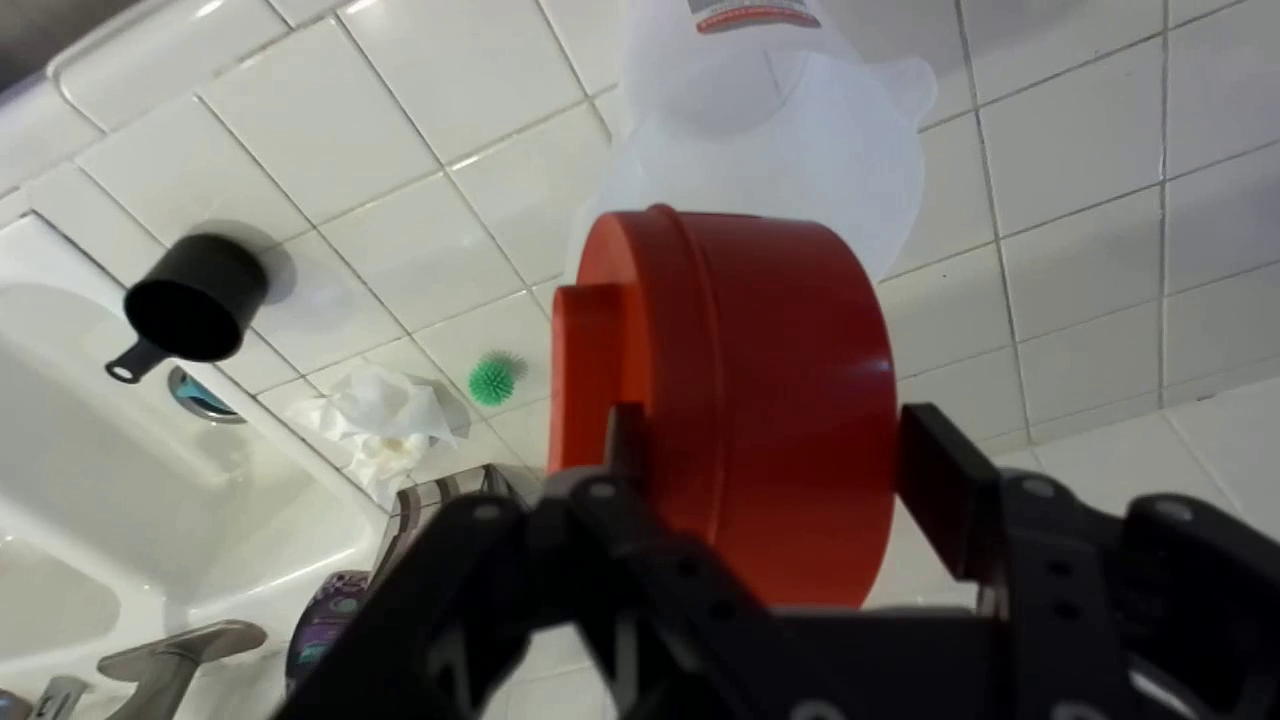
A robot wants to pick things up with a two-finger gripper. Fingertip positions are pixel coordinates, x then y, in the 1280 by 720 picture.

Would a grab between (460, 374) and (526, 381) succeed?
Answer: Yes

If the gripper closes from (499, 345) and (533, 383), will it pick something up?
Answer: No

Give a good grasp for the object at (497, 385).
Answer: [[459, 390], [527, 356]]

